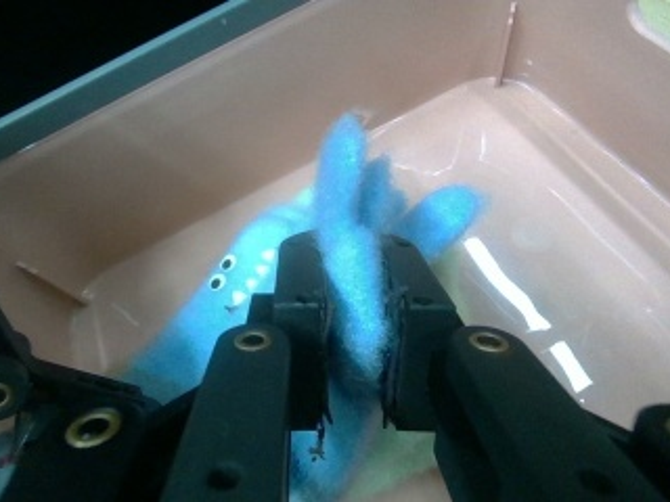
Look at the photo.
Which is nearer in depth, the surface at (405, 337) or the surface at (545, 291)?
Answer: surface at (405, 337)
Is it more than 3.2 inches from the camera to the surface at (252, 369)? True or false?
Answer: false
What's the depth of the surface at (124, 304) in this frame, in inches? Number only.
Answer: 7.9
